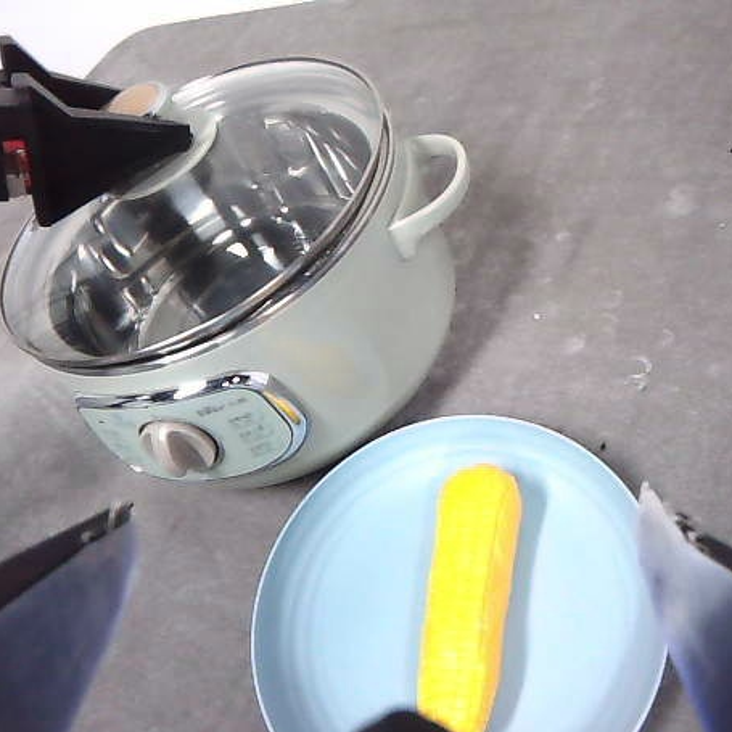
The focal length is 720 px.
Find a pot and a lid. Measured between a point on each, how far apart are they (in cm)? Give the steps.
Pot: pixel (242, 309), depth: about 33.6 cm
Lid: pixel (152, 269), depth: about 49.2 cm
Offset across the image: about 10.3 cm
Depth offset = 49.2 - 33.6 = 15.6 cm
Total distance = sqrt(offset across the image^2 + depth offset^2) = sqrt(10.3^2 + 15.6^2) = 18.7 cm
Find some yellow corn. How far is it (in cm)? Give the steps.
Pixel: (481, 505)
Edges: (428, 602), (505, 612)
Span in the image = sqrt((505 - 428)^2 + (612 - 602)^2) = 78 px
True span: about 3.6 cm
Distance from the camera = focal length * true span / span in the image = 720 * 3.6 / 78 = 33.2 cm
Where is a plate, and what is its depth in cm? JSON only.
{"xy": [341, 591], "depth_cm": 38.2}
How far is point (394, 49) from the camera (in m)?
0.720
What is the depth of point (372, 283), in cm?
36.6
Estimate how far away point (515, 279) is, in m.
0.483
